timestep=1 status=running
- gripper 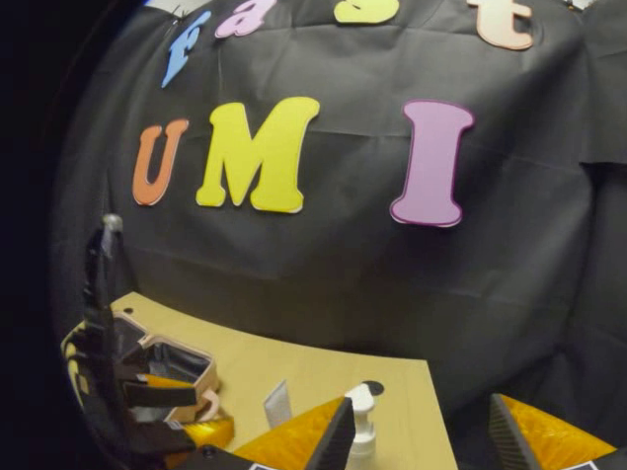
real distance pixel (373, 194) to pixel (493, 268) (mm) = 350
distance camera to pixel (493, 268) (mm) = 682
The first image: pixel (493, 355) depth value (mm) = 690
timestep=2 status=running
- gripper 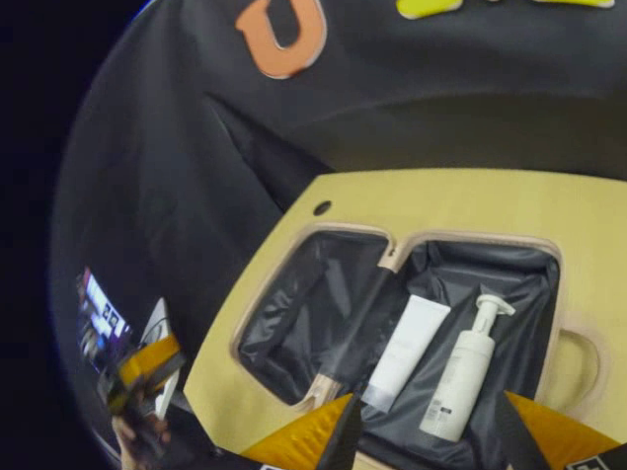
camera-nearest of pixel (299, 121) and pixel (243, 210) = pixel (299, 121)
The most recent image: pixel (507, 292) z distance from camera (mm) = 345
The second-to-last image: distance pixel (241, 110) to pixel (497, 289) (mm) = 866
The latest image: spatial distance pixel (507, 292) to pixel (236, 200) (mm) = 746
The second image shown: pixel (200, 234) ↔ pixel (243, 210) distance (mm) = 194
